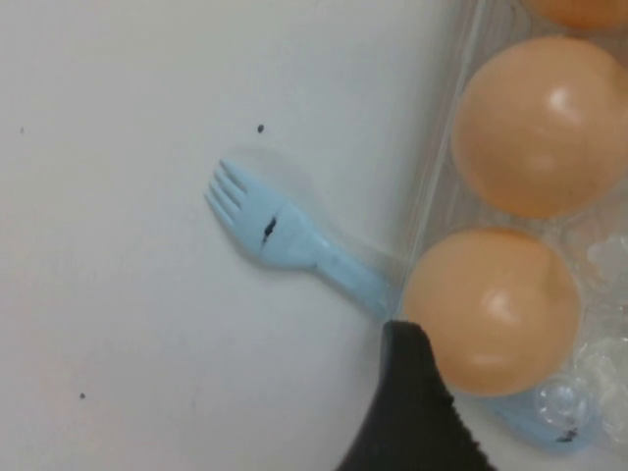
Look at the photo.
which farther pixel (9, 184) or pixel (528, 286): pixel (9, 184)
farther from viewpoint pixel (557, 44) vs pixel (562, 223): pixel (562, 223)
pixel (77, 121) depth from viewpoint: 26.5 centimetres
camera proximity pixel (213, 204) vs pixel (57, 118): pixel (213, 204)
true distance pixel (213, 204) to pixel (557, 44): 13.7 centimetres
